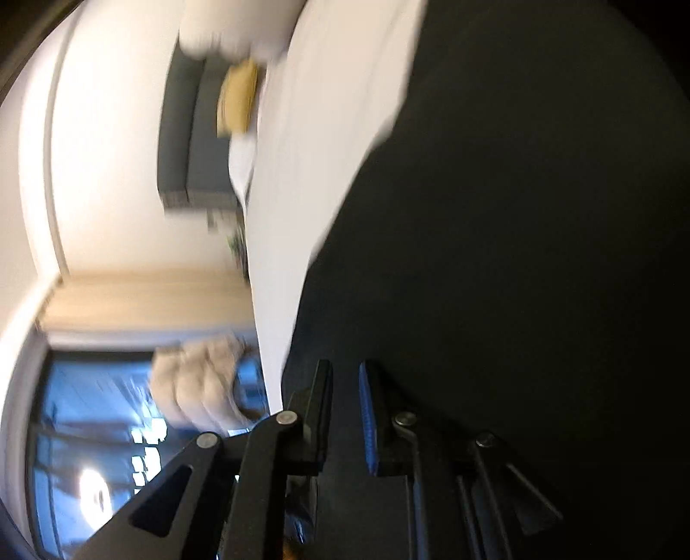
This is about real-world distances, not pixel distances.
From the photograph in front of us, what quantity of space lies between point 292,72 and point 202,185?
1466 millimetres

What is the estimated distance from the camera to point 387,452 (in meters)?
0.068

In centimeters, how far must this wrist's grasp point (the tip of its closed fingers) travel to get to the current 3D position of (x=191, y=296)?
197.1

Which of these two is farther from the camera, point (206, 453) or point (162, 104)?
point (162, 104)

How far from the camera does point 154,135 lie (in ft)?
3.954

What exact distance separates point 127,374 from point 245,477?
88.96 inches

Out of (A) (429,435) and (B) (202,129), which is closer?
(A) (429,435)

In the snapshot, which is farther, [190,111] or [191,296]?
[191,296]

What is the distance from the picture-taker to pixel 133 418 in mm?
1806

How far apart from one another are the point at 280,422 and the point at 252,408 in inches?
54.09

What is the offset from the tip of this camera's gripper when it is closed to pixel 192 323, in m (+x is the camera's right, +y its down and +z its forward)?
(-1.029, 0.144, 1.451)

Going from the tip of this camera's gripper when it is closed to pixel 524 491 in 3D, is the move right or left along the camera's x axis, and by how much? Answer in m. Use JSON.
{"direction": "right", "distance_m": 0.047}

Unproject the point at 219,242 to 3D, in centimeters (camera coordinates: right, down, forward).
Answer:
(-99.2, -42.8, 190.5)

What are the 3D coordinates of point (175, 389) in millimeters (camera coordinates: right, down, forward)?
(-847, 463, 1073)

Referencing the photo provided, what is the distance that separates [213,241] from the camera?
1.879 meters

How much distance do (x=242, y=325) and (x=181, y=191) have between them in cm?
105.1

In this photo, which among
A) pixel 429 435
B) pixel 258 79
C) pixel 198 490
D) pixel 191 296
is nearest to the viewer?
pixel 198 490

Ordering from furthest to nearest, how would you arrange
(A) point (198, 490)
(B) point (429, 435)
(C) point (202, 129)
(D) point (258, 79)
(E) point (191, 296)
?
1. (E) point (191, 296)
2. (C) point (202, 129)
3. (D) point (258, 79)
4. (B) point (429, 435)
5. (A) point (198, 490)

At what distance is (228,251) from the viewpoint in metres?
1.981

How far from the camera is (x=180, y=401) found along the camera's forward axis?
104.8 centimetres

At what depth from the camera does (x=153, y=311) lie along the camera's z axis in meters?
1.516

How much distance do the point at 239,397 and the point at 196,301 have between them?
0.910 meters

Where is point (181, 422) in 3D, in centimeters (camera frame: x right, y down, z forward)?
(-84.2, 64.8, 106.0)

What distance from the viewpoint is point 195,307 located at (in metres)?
1.670

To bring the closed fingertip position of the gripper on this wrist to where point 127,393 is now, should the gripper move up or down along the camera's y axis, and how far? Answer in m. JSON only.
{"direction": "down", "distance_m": 0.834}

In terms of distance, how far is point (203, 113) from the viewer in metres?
1.174

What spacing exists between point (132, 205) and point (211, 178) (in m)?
0.716
